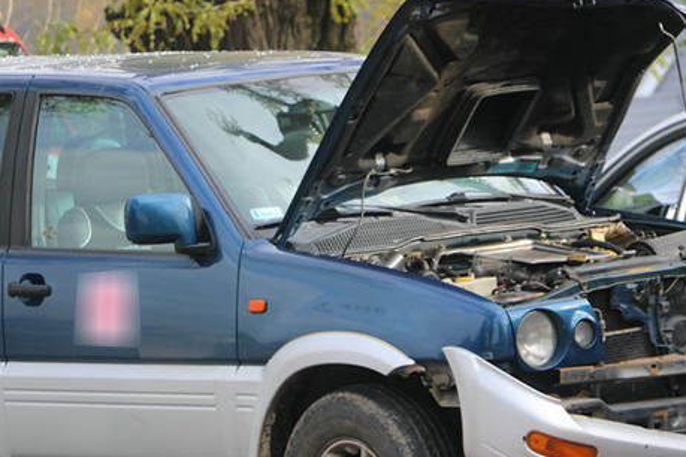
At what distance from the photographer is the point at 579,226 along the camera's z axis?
514 inches

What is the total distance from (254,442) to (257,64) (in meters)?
2.14

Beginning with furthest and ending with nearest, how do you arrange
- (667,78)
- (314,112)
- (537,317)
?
(667,78) > (314,112) > (537,317)

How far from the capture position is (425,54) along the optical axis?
11.9 meters

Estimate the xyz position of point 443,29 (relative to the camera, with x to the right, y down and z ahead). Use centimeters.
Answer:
(33, -66, 1175)

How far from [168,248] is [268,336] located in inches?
27.1

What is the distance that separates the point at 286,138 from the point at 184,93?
0.43 metres

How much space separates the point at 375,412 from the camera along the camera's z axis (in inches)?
438

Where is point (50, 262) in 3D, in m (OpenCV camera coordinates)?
(-1.04, 0.12, 12.55)

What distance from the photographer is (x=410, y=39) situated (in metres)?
11.6

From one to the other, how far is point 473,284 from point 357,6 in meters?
15.1

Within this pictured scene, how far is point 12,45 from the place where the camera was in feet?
81.2

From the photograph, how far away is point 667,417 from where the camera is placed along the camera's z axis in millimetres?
11470

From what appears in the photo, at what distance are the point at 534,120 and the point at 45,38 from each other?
1500 cm

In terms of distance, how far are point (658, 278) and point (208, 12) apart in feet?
46.8

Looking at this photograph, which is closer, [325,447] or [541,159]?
[325,447]

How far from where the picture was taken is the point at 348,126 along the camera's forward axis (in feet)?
38.5

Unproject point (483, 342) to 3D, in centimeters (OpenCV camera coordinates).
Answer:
(43, 35, 1080)

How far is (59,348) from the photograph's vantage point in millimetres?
12408

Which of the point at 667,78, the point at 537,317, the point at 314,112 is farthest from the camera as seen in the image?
the point at 667,78

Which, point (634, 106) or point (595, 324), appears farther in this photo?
point (634, 106)

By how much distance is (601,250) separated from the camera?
12678 mm

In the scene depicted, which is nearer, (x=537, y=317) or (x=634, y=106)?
(x=537, y=317)
